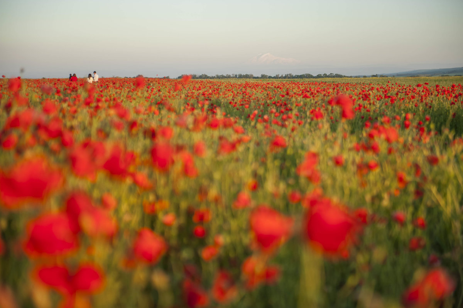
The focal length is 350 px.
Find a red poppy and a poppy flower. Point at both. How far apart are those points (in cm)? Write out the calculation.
Red poppy: at (329, 227), depth ≈ 39.2 cm
Poppy flower: at (71, 281), depth ≈ 39.5 cm
Offset across the image ≈ 29.6 cm
Depth offset = 39.5 − 39.2 = 0.3 cm
Total distance = √(offset across the image² + depth offset²) = √(29.6² + 0.3²) = 29.6 cm
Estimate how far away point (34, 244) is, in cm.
39.4
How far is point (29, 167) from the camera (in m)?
0.460
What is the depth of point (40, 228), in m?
0.384
